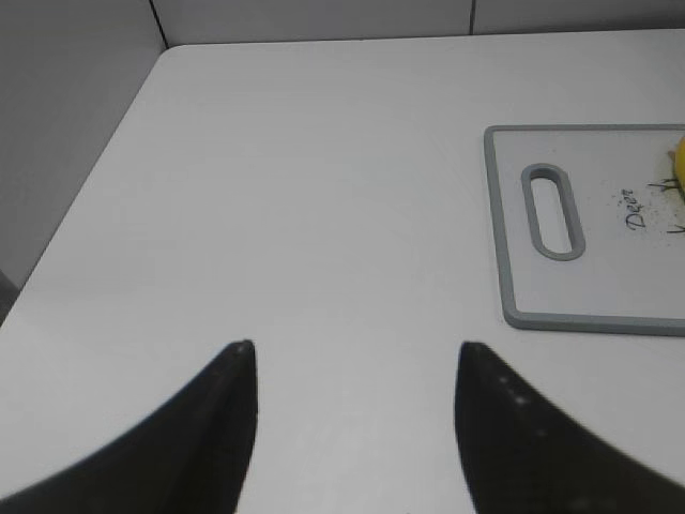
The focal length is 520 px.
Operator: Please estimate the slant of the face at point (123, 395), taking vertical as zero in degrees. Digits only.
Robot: 90
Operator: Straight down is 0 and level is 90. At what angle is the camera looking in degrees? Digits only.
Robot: 40
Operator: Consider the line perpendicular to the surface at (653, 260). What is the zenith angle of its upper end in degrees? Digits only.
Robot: 0
